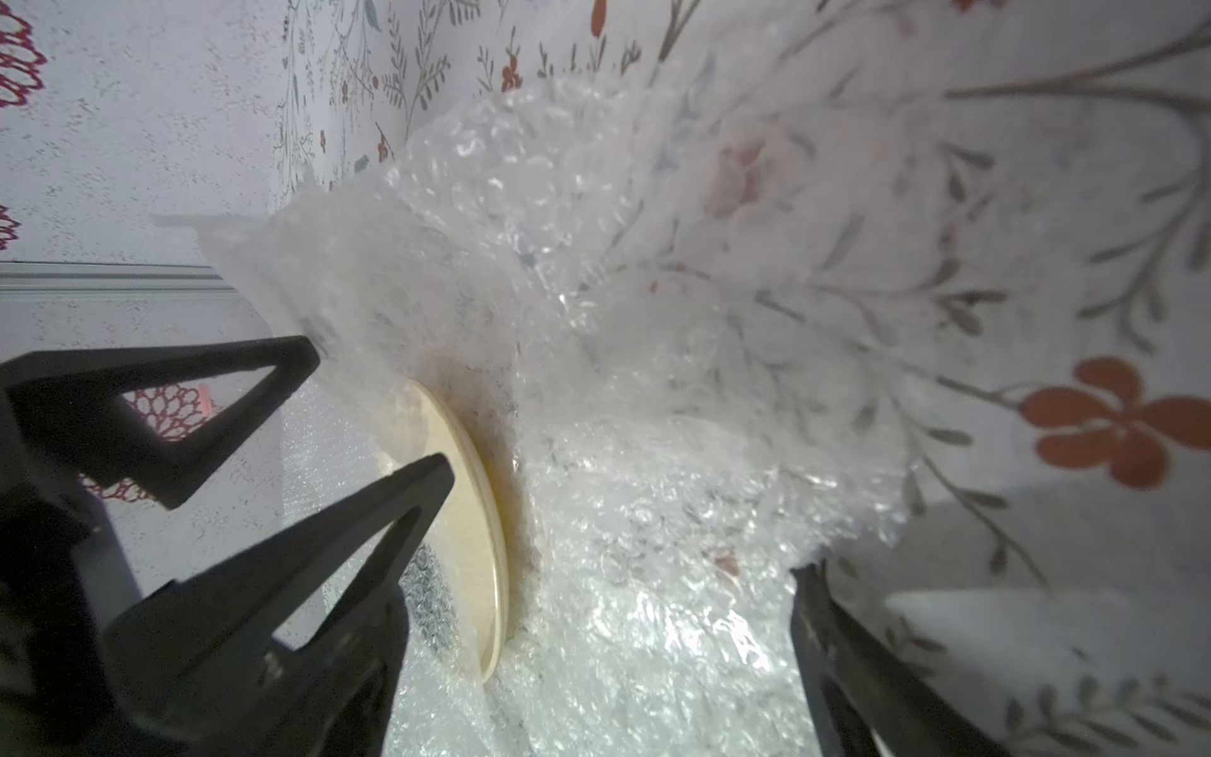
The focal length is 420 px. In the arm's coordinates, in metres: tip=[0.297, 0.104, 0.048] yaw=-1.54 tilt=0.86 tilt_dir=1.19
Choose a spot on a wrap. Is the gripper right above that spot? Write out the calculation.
Wrap: pixel (656, 328)
Spot straight below the gripper: (703, 544)
Gap right in the image: about -0.018 m
Gap up in the image: about 0.057 m
Image right, in the arm's axes = (cos(yaw), sin(yaw)) = (cos(-1.54), sin(-1.54)) = (0.031, -1.000)
Image up, in the arm's axes = (-sin(yaw), cos(yaw)) = (1.000, 0.031)
Move = gap right * image right + gap up * image up = -0.018 * (0.031, -1.000) + 0.057 * (1.000, 0.031) = (0.056, 0.020) m
Target = tip + move = (0.297, 0.104) + (0.056, 0.020) = (0.353, 0.124) m
Length of the move = sqrt(0.056^2 + 0.020^2) = 0.059 m
Lined up (within 0.02 m)? 0.059 >= 0.02, so no
